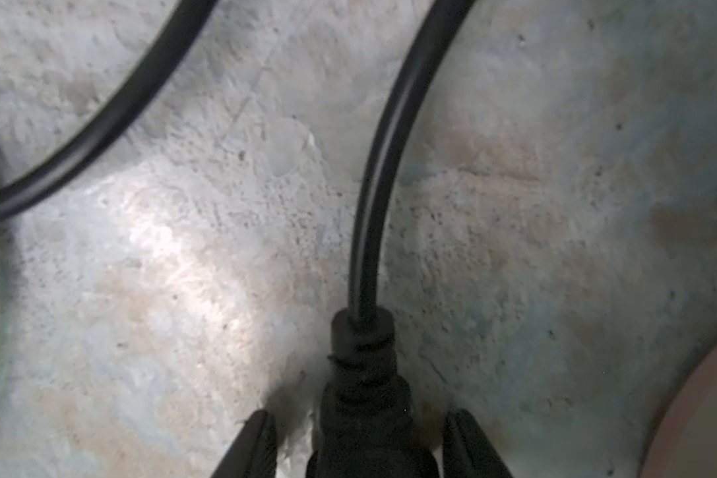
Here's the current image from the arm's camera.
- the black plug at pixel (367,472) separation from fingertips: 16 mm
